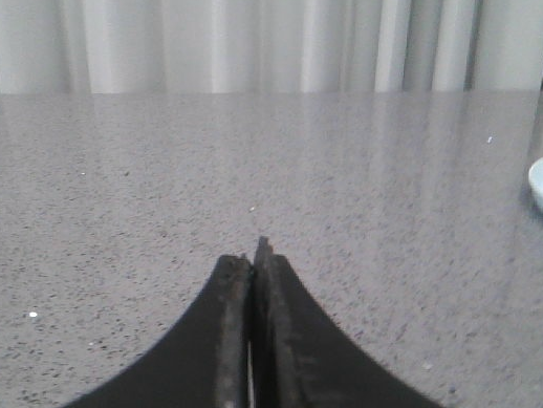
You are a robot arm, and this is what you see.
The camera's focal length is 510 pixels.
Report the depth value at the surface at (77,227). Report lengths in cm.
35
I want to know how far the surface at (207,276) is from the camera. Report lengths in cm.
30
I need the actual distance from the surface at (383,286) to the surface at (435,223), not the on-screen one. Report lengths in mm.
92
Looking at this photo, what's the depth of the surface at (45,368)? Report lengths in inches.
9
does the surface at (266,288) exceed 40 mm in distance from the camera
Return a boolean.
True
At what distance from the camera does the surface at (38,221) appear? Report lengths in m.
0.36
